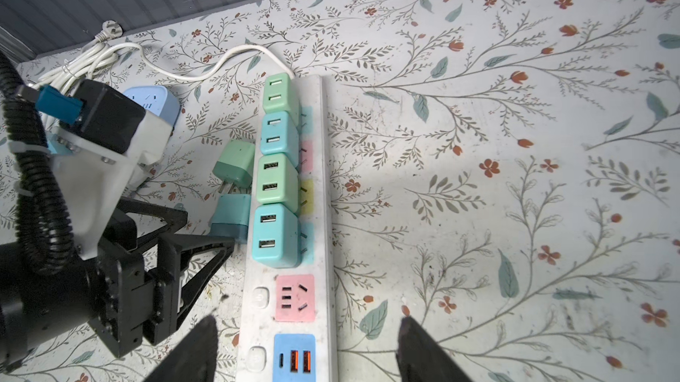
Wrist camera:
Question: farther from the fingertips — the round blue socket hub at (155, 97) or the plug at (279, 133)?
Answer: The round blue socket hub

Question: Would a person carrying the free pink socket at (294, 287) over to the round blue socket hub have to move it toward the right or the left side of the photo?
Answer: Left

Question: Imagine the robot picked up the round blue socket hub and placed it at the free pink socket. Would it have moved the object closer to the camera or farther from the camera?
Answer: Closer

Question: Which way in the image, up or down, should the robot move the free pink socket to put it at the round blue socket hub?
Answer: Up

